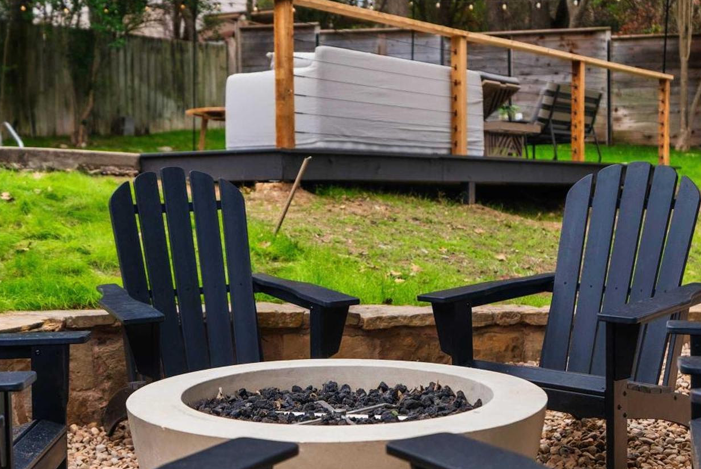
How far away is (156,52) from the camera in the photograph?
14566 millimetres

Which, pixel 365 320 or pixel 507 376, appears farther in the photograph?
pixel 365 320

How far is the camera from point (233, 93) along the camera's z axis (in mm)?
6977

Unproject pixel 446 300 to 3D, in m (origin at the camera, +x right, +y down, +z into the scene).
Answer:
(0.29, 0.19, 2.82)

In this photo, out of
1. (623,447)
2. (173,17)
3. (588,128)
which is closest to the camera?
(623,447)

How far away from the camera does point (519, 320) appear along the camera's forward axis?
12.3 feet

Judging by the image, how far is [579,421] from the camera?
3464 millimetres

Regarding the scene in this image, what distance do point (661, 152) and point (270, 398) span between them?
8.82m

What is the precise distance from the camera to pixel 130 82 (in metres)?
14.2

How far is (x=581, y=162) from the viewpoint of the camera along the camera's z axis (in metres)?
8.76

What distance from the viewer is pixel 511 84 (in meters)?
8.94

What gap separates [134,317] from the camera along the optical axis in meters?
2.42

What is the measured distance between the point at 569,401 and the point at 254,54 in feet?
40.6

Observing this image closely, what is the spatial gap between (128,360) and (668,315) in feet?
5.07

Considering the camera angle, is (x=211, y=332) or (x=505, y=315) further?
(x=505, y=315)

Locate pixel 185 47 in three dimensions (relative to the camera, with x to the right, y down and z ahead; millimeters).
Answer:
(-2653, -3001, 15093)

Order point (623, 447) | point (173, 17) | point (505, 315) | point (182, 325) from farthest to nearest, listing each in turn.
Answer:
1. point (173, 17)
2. point (505, 315)
3. point (182, 325)
4. point (623, 447)

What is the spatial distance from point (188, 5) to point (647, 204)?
11568 millimetres

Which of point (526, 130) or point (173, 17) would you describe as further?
point (173, 17)

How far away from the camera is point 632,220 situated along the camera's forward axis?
3151mm

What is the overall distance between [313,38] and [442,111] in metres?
6.56

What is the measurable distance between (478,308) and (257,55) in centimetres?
1121

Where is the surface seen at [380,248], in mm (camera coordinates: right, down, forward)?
(168, 80, 5231)
